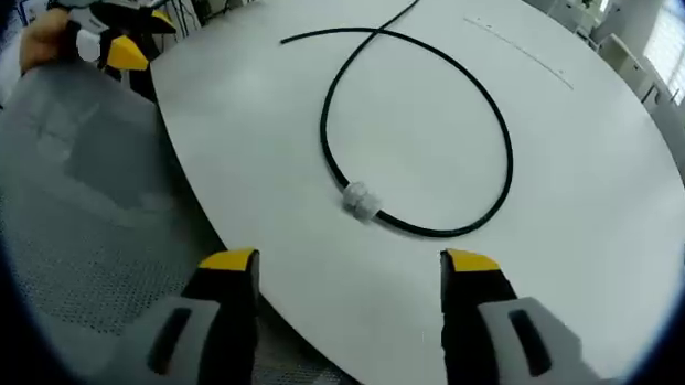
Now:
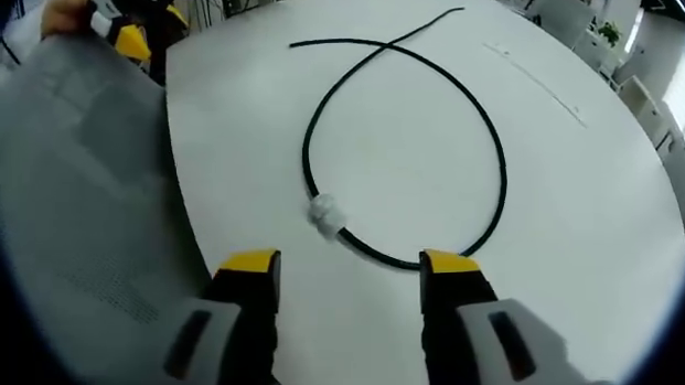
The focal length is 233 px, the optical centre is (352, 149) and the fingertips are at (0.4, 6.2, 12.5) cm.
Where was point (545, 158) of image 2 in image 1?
[541, 125]
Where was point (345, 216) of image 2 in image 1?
[379, 199]
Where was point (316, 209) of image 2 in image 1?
[349, 197]
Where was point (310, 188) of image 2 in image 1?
[338, 178]
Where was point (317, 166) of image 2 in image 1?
[339, 156]
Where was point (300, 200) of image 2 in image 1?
[329, 191]
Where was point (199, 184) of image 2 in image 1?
[214, 194]
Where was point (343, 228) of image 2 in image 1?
[380, 211]
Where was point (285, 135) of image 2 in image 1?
[298, 131]
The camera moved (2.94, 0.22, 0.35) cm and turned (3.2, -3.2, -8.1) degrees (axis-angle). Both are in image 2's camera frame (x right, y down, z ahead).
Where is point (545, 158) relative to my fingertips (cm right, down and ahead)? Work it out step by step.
Same point in image 1: (541, 125)
Lens distortion: too large to triangulate
Estimated depth: about 22.4 cm
Right of the camera: about 25.0 cm
Down from the camera: about 1.1 cm
From the fingertips = (right, down, depth) - fingertips = (25.0, 1.1, 22.4) - (0.4, 6.2, 12.5) = (24.6, -5.1, 9.9) cm
If I closed now, would that point be between the fingertips? no
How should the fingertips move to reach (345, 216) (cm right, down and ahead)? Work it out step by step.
Same point in image 1: (379, 199)
Lens distortion: small
With the camera's turn undone = (379, 199) rotated by (-3.2, 3.2, 8.1) degrees = (384, 218)
Disparity in x = 384 - 345 = 39 px
Pixels from centre = 384 - 352 = 32 px
Depth = (focal length * move right - pixels from centre * move ahead) / disparity = (233 * 2.94 - 32 * 0.35) / 39 = (685.02 - 11.2) / 39 = 673.82 / 39 = 17.3 cm
Right of the camera = (x - centre x) * depth / focal length = (345 - 352) * 17.3 / 233 = -0.5 cm
Down from the camera = (y - centre y) * depth / focal length = (216 - 149) * 17.3 / 233 = 5.0 cm
From the fingertips = (right, down, depth) - fingertips = (-0.5, 5.0, 17.3) - (0.4, 6.2, 12.5) = (-0.9, -1.2, 4.8) cm
If I closed now, would that point be between the fingertips? no
